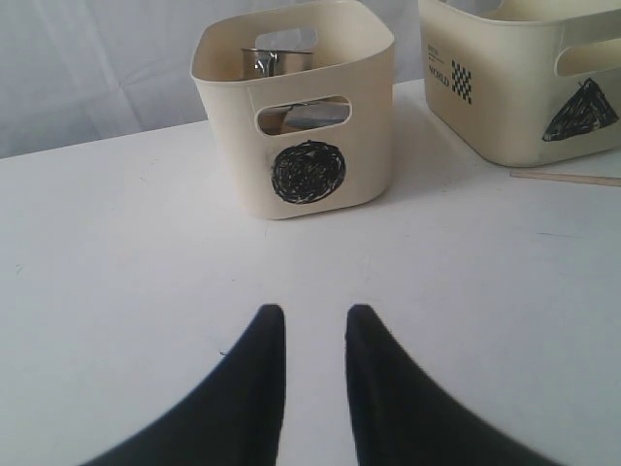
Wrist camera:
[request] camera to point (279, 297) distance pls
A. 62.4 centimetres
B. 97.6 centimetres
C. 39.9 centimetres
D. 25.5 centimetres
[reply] C
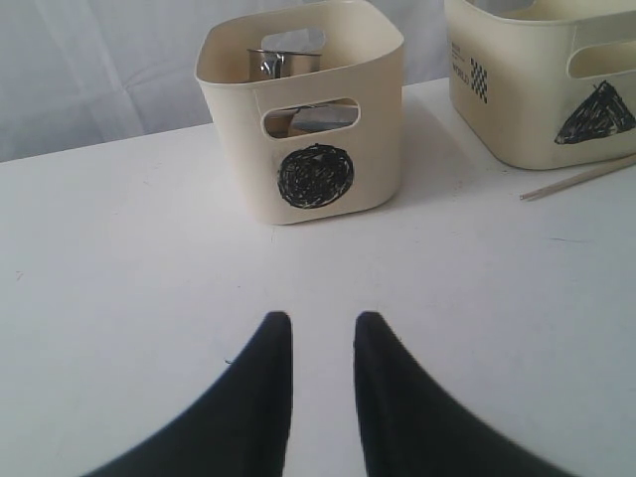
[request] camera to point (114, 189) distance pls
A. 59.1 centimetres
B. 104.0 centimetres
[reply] A
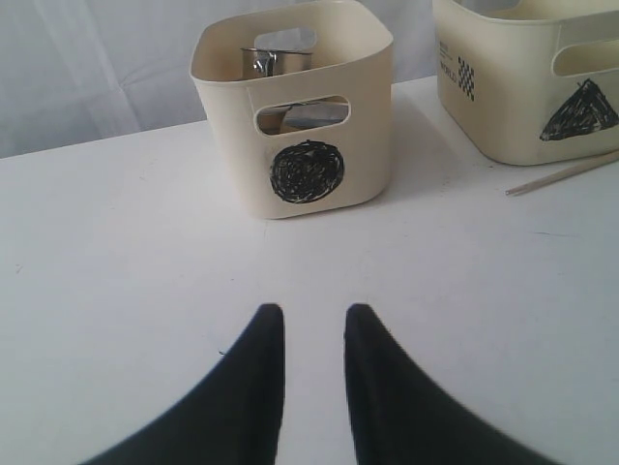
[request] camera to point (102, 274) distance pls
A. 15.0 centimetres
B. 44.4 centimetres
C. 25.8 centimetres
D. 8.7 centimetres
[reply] B
